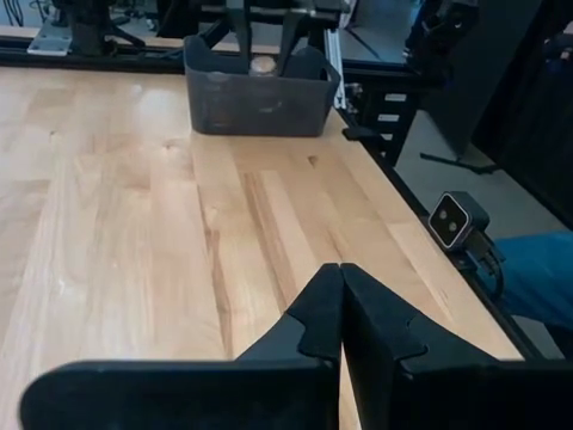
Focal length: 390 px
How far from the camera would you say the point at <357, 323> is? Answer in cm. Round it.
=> 8 centimeters
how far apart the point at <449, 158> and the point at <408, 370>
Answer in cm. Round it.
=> 244 centimeters
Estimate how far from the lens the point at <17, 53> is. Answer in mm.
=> 558 millimeters
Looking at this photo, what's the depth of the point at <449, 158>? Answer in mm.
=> 2267 millimeters
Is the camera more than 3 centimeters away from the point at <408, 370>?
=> Yep
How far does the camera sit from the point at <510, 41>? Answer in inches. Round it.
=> 73 inches
